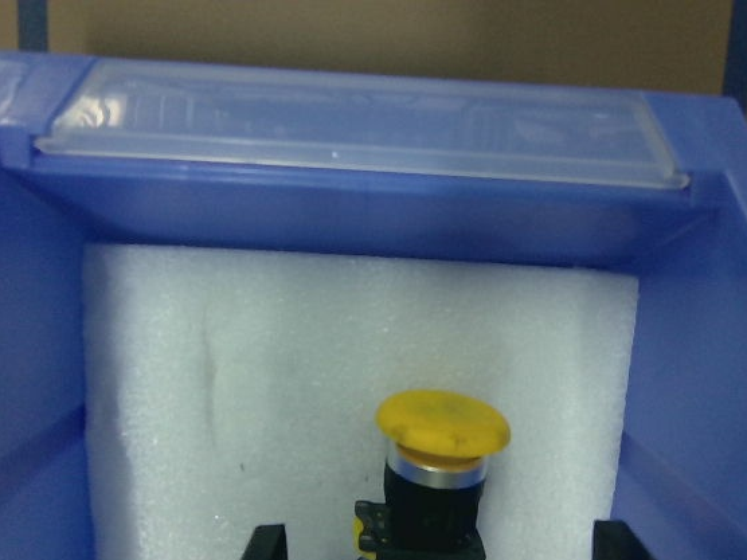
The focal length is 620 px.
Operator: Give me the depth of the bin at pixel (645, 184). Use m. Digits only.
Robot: 0.155
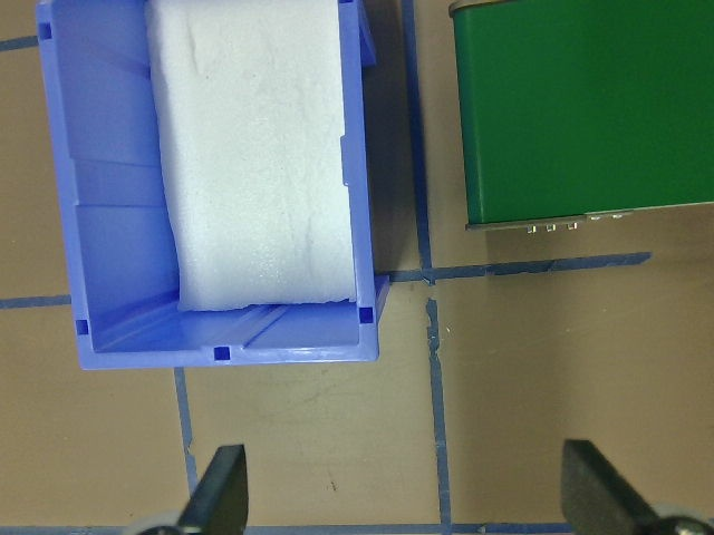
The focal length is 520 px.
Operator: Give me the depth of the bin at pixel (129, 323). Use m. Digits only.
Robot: 0.384
